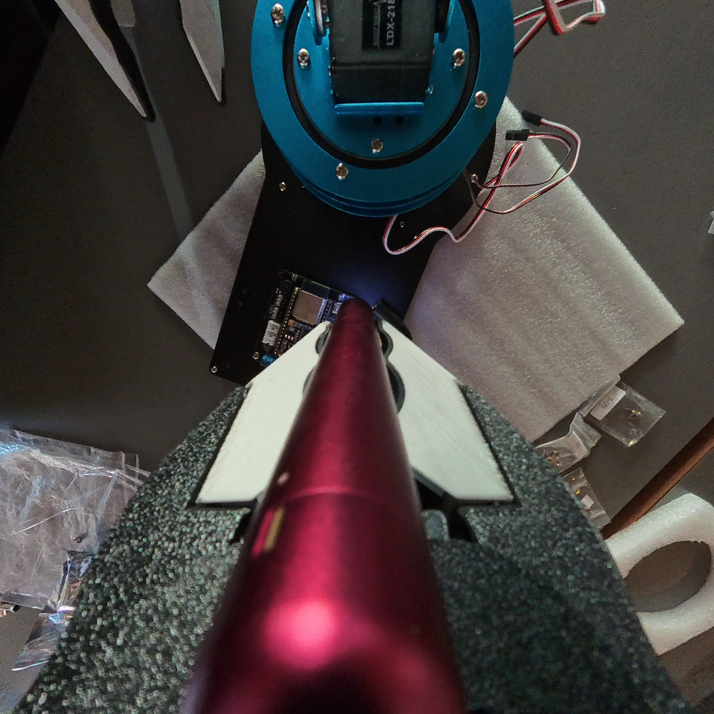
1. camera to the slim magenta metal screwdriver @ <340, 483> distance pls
around 5.4 cm
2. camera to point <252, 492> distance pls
around 6.4 cm
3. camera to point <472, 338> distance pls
around 23.8 cm
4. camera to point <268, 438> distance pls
around 7.7 cm
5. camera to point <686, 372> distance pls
around 24.1 cm
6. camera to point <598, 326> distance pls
around 23.4 cm
